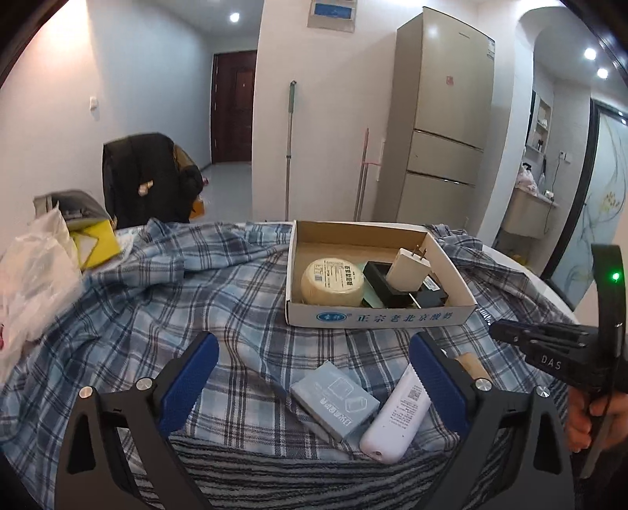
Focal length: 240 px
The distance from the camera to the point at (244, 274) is 33.5 centimeters.
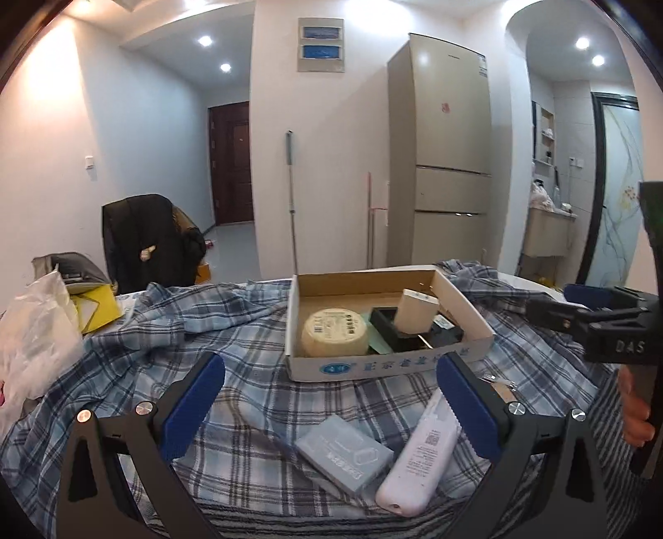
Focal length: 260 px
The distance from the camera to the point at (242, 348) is 30.4 centimeters.
